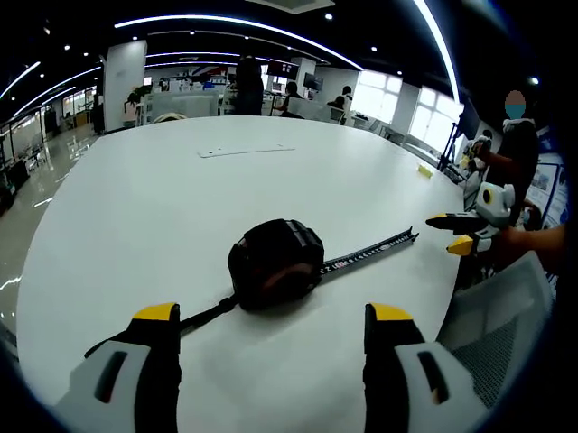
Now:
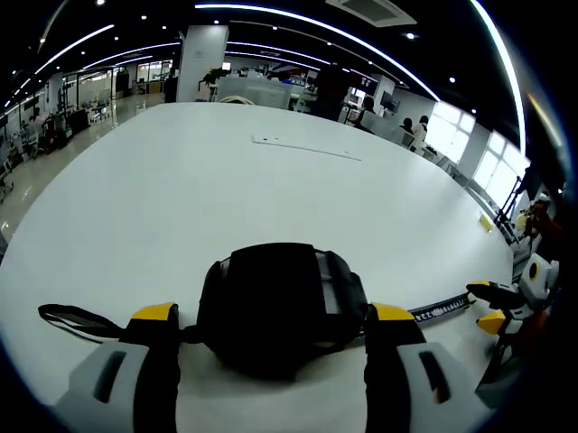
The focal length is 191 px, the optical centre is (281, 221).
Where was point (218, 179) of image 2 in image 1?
[191, 197]
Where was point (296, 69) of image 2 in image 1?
[215, 69]
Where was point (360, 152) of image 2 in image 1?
[294, 141]
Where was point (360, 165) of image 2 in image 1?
[296, 154]
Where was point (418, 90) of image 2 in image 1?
[340, 64]
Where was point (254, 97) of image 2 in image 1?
[182, 109]
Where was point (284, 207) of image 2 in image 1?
[249, 205]
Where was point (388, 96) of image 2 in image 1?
[311, 77]
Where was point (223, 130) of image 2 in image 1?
[172, 152]
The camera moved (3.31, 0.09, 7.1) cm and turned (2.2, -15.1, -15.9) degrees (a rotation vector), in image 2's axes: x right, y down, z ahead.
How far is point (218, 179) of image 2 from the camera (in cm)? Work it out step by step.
Match in image 1: (191, 197)
Lens distortion: too large to triangulate
Depth by eye ~ 25.3 cm
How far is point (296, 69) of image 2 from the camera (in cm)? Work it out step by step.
Match in image 1: (215, 69)
Lens distortion: too large to triangulate
Depth by eye ~ 474.2 cm
